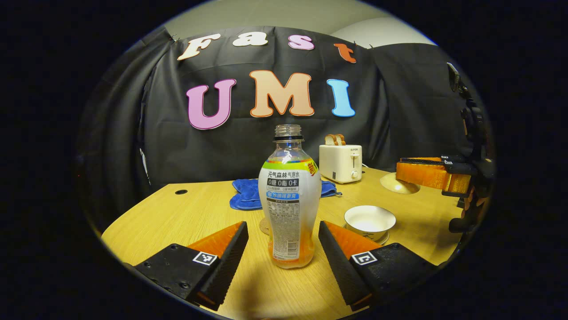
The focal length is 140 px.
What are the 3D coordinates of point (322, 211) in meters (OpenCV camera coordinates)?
(0.090, 0.130, 0.303)

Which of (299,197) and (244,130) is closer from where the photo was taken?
(299,197)

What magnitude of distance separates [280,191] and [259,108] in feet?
2.198

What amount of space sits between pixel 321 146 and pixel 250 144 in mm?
351

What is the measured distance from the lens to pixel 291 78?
708 mm

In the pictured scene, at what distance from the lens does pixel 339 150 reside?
50.4cm

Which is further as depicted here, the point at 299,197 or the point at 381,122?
the point at 381,122

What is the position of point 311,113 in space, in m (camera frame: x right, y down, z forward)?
(0.161, -0.325, 0.775)

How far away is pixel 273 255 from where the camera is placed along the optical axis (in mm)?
137

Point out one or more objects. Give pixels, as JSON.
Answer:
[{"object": "water bottle", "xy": [289, 200]}]

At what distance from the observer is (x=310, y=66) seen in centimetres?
74.7

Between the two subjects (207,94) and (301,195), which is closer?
(301,195)

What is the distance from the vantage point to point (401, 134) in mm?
689

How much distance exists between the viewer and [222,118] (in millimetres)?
632

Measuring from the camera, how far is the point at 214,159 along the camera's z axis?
64.6 centimetres

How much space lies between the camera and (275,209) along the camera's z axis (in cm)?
11.2

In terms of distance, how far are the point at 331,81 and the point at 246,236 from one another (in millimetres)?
988

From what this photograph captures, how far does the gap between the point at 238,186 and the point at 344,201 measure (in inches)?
12.69
